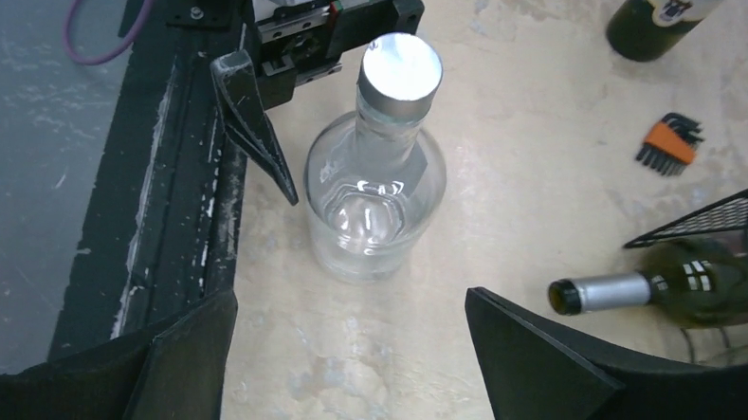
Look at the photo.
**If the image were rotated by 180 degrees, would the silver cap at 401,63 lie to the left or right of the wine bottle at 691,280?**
right

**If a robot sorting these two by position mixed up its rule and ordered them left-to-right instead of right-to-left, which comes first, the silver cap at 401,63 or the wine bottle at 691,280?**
the silver cap

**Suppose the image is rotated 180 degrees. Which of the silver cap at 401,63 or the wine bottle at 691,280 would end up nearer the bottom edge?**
the silver cap

